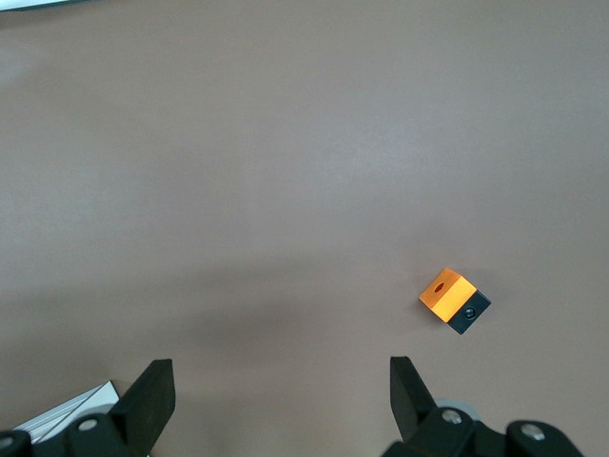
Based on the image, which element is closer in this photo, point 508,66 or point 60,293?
point 508,66

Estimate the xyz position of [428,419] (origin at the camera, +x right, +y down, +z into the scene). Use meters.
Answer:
(0.036, 0.056, 0.108)

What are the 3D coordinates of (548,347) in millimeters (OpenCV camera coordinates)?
(427, 207, 644)

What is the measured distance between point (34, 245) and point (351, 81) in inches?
25.09

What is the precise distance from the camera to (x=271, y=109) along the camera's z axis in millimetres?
628

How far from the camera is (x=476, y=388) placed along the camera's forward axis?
0.657 metres

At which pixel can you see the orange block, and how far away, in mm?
(447,296), 570 mm

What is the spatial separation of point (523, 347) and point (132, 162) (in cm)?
76.5

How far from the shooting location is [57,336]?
0.677 metres

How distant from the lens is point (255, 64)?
0.622m

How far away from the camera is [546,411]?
0.655 metres

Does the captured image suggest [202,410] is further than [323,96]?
Yes

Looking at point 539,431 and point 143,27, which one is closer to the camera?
point 539,431

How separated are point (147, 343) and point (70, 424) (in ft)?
2.054

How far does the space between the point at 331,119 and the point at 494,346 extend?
1.607 feet

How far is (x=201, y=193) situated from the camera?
64.6 centimetres

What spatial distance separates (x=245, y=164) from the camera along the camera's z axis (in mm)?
638

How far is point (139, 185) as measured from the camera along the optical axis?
649mm
